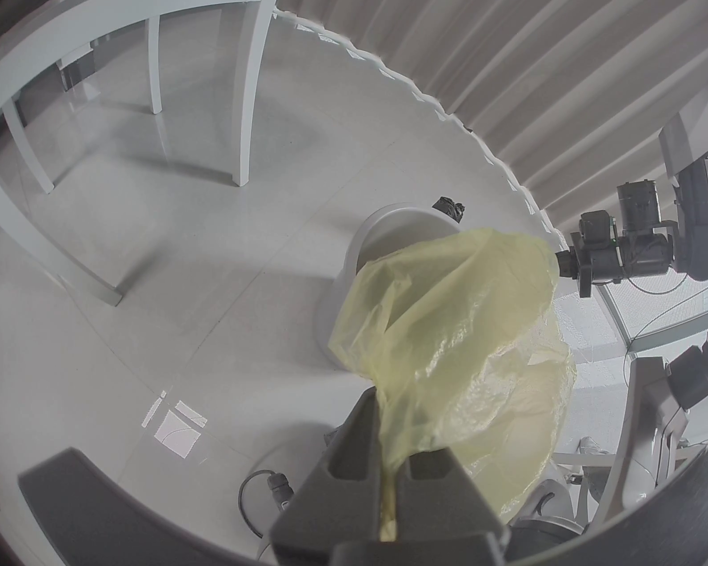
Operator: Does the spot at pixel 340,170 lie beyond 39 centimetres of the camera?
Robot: yes
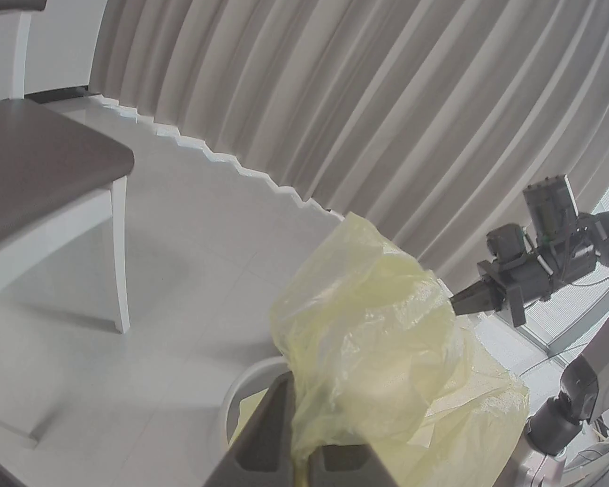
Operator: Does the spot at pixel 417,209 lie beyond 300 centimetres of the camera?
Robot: no
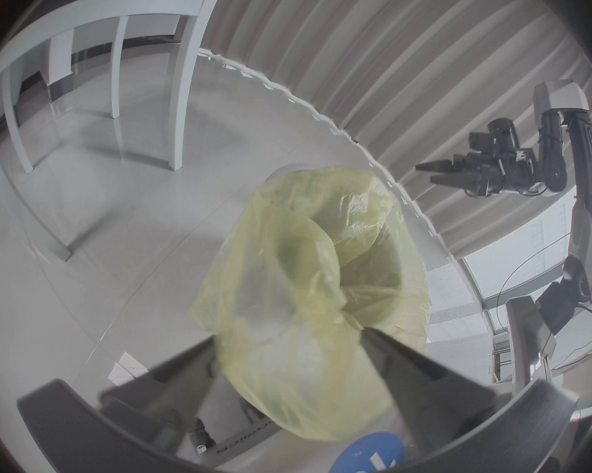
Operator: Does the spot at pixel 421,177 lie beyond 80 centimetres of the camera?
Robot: yes
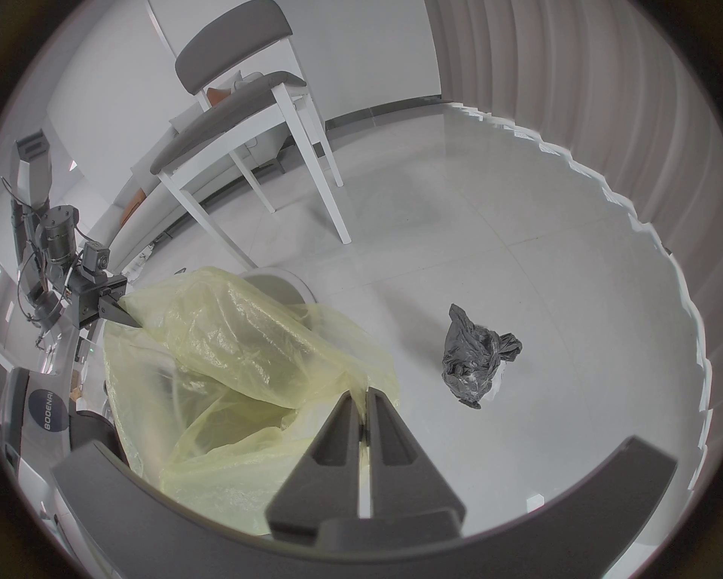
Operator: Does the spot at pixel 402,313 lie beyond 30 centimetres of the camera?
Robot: yes
